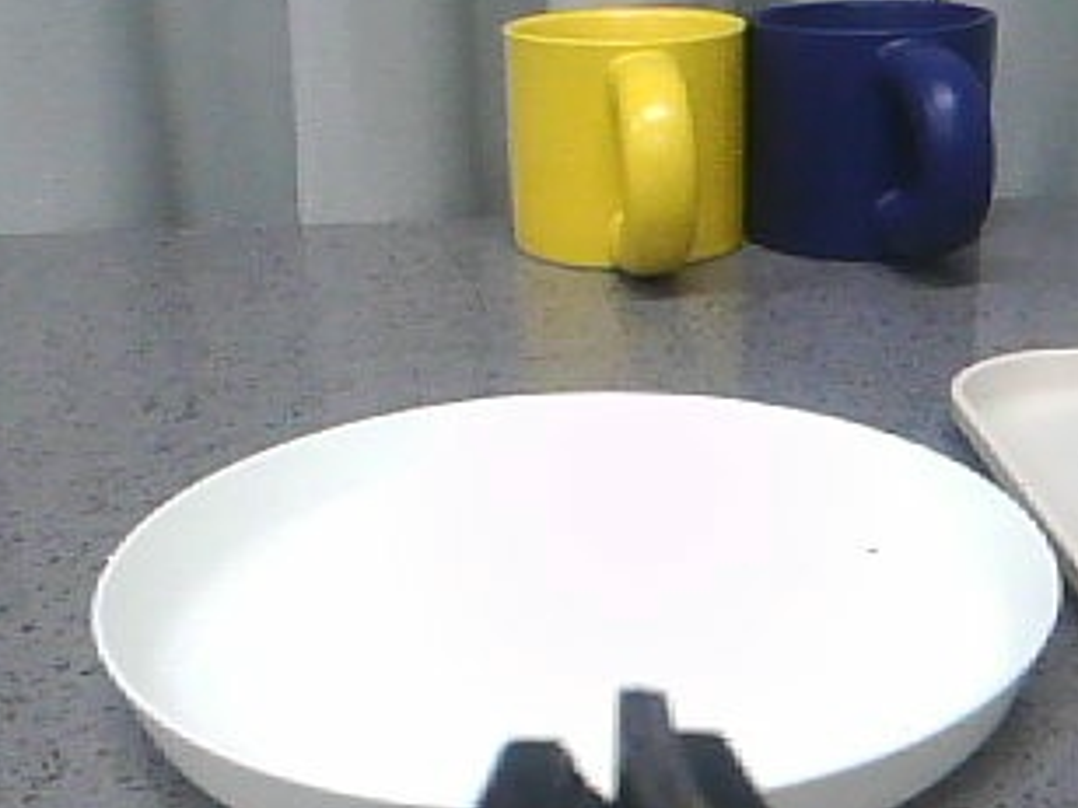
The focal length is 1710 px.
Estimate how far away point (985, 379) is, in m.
0.459
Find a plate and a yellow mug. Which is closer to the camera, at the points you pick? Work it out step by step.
Plate: at (397, 596), depth ≈ 36.8 cm
Yellow mug: at (621, 96), depth ≈ 57.2 cm
Depths: 36.8 < 57.2
Closer to the camera: plate
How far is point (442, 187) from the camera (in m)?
0.700
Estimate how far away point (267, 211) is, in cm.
71.8
